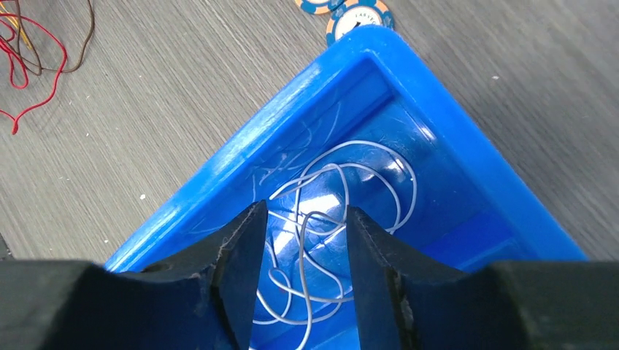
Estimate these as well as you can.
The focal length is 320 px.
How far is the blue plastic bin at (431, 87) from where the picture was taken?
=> That's 0.097 m.
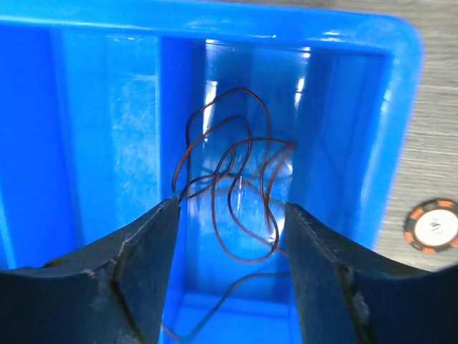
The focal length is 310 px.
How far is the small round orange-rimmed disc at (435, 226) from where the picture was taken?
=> That's 0.205 m.
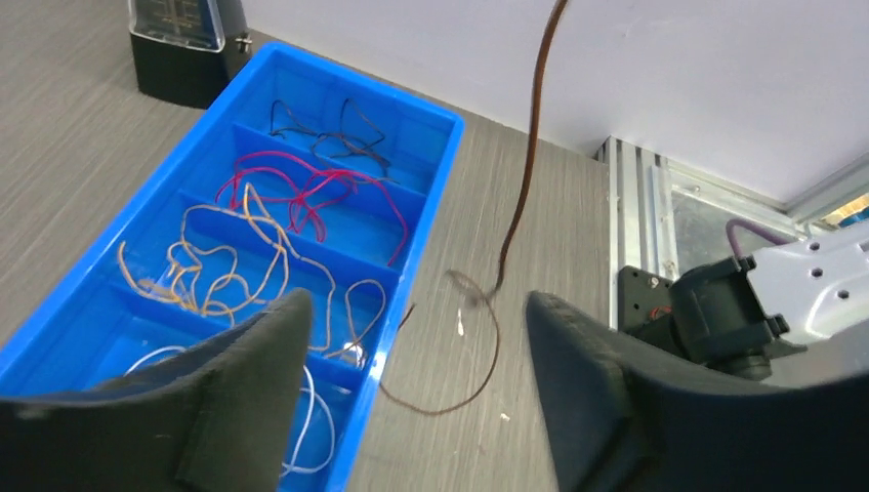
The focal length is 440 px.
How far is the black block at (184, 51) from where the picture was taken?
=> That's 0.407 m.
